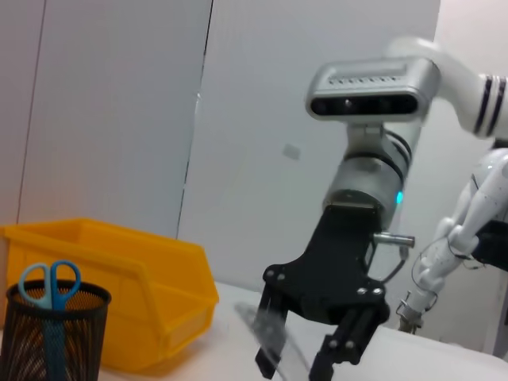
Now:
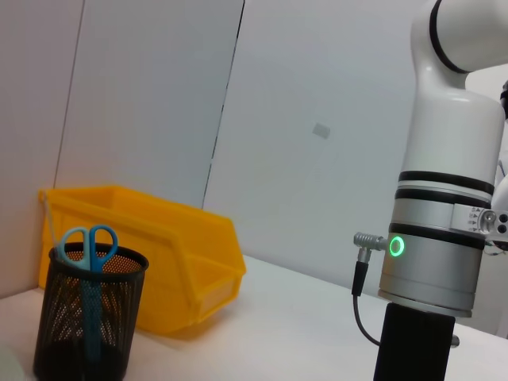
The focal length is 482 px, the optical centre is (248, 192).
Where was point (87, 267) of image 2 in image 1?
[49, 305]
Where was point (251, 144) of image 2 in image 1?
[223, 171]
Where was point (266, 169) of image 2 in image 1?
[239, 194]
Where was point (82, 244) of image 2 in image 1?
[43, 281]
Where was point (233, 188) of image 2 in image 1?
[207, 215]
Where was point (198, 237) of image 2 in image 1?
[168, 267]
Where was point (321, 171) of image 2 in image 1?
[294, 195]
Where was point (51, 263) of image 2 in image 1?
[9, 302]
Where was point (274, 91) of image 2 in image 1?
[243, 117]
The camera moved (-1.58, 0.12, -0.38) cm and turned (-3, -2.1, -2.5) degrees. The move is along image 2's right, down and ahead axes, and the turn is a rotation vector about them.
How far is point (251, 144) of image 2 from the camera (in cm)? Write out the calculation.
Match in image 1: (223, 171)
Lens distortion: small
Without the rotation = (223, 171) rotated by (3, 2.1, 2.5) degrees = (242, 145)
Shift in x = 242 - 251 = -9 px, too small to triangulate
Depth ~ 91.3 cm
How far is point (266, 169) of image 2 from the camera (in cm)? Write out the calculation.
Match in image 1: (239, 194)
Lens distortion: small
Without the rotation = (239, 194) rotated by (3, 2.1, 2.5) degrees = (257, 169)
Shift in x = 257 - 266 = -9 px, too small to triangulate
Depth ~ 90.5 cm
